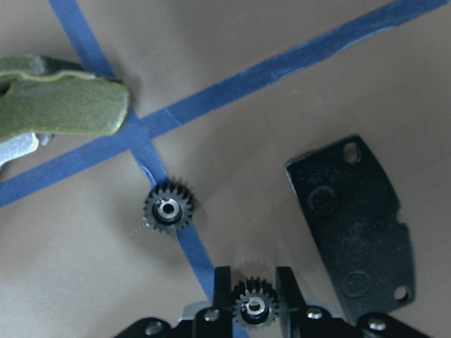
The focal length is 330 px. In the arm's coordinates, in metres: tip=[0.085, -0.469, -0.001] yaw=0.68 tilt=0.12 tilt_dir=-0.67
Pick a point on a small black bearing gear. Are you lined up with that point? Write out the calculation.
Small black bearing gear: pixel (168, 204)
Going straight down, the gripper lands at: (252, 287)
Offset right in the image: about -0.039 m
Offset up in the image: about 0.044 m
Image right, in the arm's axes = (cos(yaw), sin(yaw)) = (cos(0.68), sin(0.68)) = (0.778, 0.629)
Image up, in the arm's axes = (-sin(yaw), cos(yaw)) = (-0.629, 0.778)
Move = offset right * image right + offset up * image up = -0.039 * (0.778, 0.629) + 0.044 * (-0.629, 0.778) = (-0.058, 0.010) m
Target = tip + move = (0.085, -0.469) + (-0.058, 0.010) = (0.027, -0.459) m
Distance to move = sqrt((-0.058)^2 + 0.010^2) = 0.059 m
Lined up (within 0.02 m)? 0.059 >= 0.02, so no
